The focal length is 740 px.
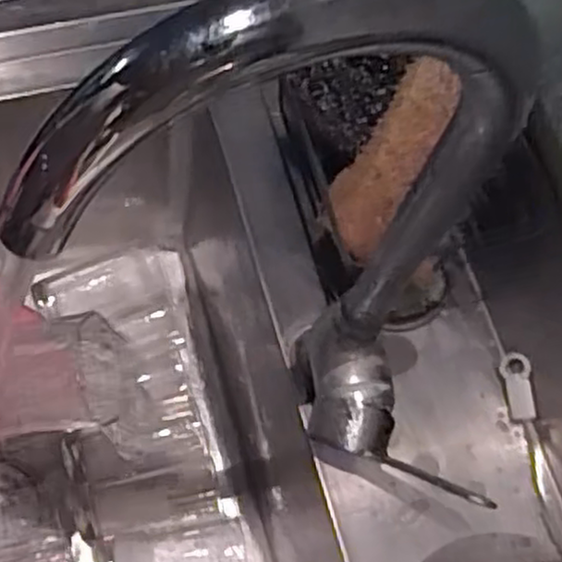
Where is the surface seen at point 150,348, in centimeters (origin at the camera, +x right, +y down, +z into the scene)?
(-13.6, 7.0, 74.5)

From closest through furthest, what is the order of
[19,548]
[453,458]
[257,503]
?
[453,458] < [19,548] < [257,503]

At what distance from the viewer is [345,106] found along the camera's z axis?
1.581 ft

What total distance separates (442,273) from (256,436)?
31.8 centimetres

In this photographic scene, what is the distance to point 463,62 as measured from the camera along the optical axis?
0.218 metres

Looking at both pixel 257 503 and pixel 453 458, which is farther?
pixel 257 503

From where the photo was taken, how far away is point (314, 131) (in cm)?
48.4

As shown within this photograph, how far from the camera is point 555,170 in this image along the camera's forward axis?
1.444ft

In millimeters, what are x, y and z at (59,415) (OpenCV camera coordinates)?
(-117, 71, 370)

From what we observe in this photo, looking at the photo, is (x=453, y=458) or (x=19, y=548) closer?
(x=453, y=458)

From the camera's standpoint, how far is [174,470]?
693mm

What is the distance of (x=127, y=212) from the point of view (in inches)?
32.57

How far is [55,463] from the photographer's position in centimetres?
70.3

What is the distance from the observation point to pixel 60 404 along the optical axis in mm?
370

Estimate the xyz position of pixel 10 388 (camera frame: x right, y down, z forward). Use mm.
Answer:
(-143, 57, 369)

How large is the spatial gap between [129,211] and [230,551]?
387 millimetres

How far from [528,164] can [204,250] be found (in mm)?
426

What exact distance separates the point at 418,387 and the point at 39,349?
26.3 cm

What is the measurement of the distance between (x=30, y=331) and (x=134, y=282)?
0.403 m

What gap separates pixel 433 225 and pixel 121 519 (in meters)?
0.479

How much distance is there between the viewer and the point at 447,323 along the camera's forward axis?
0.524 metres

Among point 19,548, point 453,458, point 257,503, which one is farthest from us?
point 257,503
